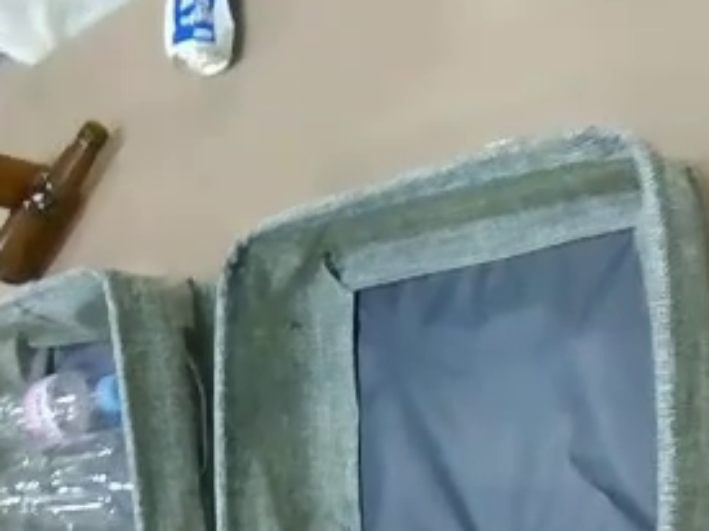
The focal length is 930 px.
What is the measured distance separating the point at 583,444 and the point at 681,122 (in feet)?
0.592

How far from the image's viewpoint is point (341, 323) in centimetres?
60.1

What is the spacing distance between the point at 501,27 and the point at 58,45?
0.606 m

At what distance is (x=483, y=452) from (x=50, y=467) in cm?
40.2

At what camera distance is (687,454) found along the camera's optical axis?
37.4 centimetres

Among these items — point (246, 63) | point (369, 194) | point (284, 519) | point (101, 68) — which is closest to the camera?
point (369, 194)

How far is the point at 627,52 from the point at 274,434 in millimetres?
316

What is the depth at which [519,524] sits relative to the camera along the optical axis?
0.490 m

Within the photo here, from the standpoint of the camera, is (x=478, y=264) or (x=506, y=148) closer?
(x=506, y=148)

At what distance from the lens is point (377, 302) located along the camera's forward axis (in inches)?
23.12

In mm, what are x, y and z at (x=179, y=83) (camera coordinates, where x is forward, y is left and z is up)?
(798, 152, 161)

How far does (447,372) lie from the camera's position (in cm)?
54.2

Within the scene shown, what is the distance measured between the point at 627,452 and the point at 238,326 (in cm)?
24.8

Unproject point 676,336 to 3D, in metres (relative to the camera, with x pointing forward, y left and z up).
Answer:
(0.379, -0.137, -0.028)

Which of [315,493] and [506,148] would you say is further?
[315,493]

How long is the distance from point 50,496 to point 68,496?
20 millimetres

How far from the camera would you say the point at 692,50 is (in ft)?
1.572

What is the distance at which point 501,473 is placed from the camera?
0.505 metres

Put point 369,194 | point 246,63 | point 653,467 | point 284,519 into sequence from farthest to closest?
1. point 246,63
2. point 284,519
3. point 369,194
4. point 653,467

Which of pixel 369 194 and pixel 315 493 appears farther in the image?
pixel 315 493

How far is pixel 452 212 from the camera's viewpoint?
53.0cm

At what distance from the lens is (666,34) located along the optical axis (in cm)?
49.1

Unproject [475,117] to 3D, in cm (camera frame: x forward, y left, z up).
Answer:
(57.1, -7.5, 9.3)
